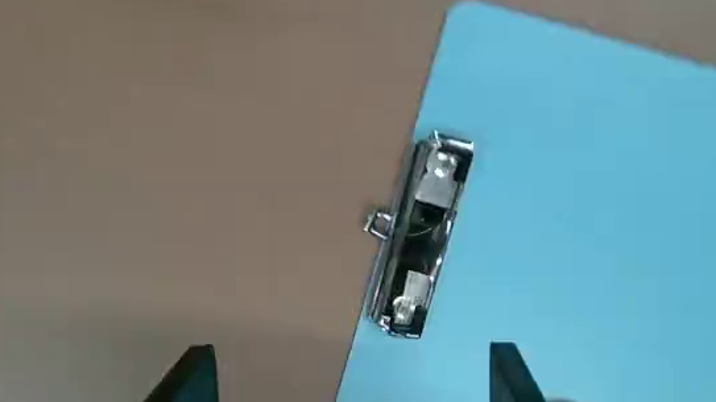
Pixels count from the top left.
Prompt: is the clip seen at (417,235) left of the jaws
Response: No

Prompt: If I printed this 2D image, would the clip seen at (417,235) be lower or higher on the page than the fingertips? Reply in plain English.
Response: In the 2D image, the clip seen at (417,235) appears higher than the fingertips.

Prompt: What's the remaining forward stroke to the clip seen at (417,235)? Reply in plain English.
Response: To be level with the clip seen at (417,235), the gripper must still advance 86 millimeters.

